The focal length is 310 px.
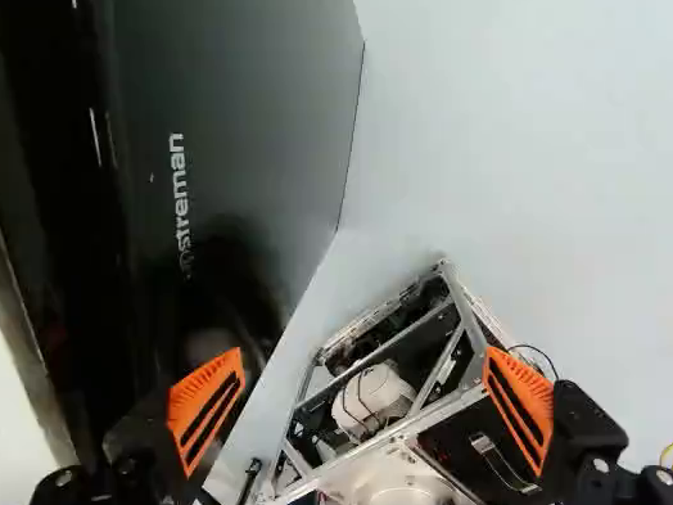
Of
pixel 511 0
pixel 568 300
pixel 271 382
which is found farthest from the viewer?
pixel 271 382

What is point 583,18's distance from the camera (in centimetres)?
67.3

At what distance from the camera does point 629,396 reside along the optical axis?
0.925m

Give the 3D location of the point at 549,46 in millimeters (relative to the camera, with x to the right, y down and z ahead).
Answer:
(479, -461, 701)

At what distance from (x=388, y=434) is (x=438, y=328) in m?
0.258

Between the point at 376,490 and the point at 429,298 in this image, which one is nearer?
the point at 376,490

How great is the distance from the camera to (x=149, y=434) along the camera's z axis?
0.112m

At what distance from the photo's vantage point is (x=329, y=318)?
100.9cm

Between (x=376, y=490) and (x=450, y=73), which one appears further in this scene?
(x=450, y=73)

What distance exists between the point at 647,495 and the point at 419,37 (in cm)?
87.0

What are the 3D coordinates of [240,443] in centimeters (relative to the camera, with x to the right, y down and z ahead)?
(-41.7, 83.3, 128.6)

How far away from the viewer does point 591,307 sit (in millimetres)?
857

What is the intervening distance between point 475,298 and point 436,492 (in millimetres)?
531

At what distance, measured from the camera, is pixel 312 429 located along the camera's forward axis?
68.0 cm

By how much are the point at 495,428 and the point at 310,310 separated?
0.664m

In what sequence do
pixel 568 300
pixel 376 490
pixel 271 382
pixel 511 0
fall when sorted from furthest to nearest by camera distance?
1. pixel 271 382
2. pixel 568 300
3. pixel 511 0
4. pixel 376 490

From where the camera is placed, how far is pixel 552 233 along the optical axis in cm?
81.2

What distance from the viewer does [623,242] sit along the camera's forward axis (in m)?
0.791

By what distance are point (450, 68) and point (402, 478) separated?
0.857m

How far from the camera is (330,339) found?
996 millimetres

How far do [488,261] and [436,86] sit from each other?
476 mm

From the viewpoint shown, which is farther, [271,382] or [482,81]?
[271,382]

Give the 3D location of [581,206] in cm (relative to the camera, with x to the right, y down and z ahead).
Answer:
(64.9, -12.3, 78.1)
